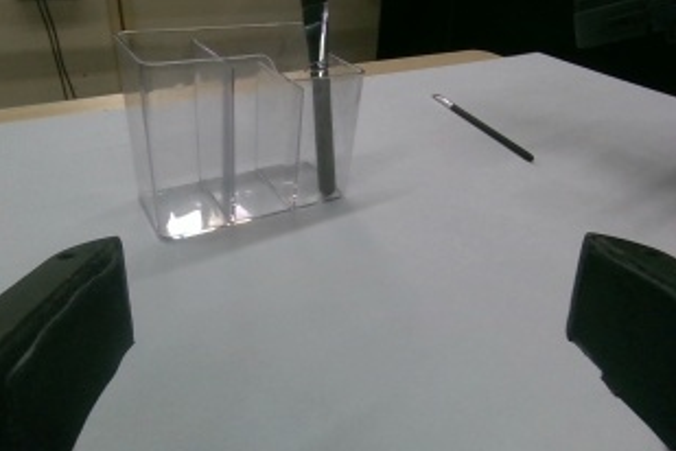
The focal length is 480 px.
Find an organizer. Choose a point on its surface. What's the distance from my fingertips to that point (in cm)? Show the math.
Where the fingertips would meet: pixel (343, 254), depth ≈ 11.4 cm
Organizer: pixel (222, 88), depth ≈ 23.3 cm
Ahead = object depth − fingertip depth = 23.3 − 11.4 = 11.9 cm
Right of the fingertips ≈ -4.9 cm
Down from the fingertips ≈ -7.4 cm
Total distance = √(ahead² + right² + down²) = √(11.9² + (-4.9)² + (-7.4)²) = 14.8 cm
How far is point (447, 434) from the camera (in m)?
0.18
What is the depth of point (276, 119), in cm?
25.9
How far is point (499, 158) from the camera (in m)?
0.39
